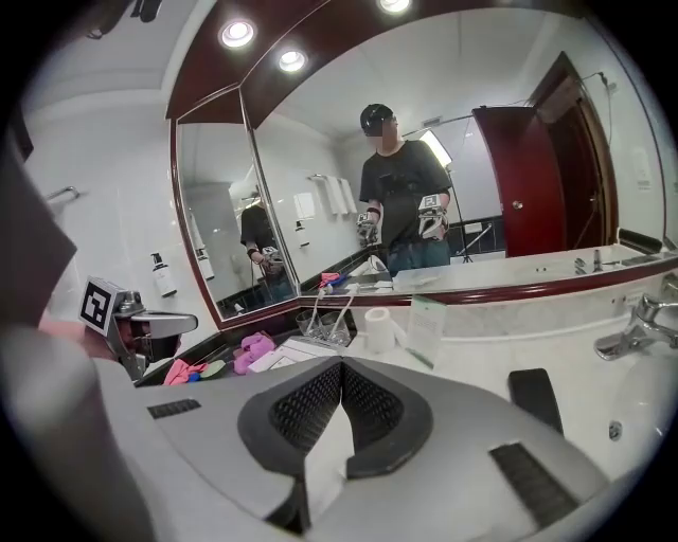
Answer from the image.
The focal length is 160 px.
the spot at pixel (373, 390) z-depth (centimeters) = 7.5
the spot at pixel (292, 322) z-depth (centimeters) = 62.2
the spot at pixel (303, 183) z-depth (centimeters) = 111.6
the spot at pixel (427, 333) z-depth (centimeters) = 30.0
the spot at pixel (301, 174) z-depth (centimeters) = 110.4
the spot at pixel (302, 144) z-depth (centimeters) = 113.3
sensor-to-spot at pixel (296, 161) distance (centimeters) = 106.8
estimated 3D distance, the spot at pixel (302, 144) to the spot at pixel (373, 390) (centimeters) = 162.7
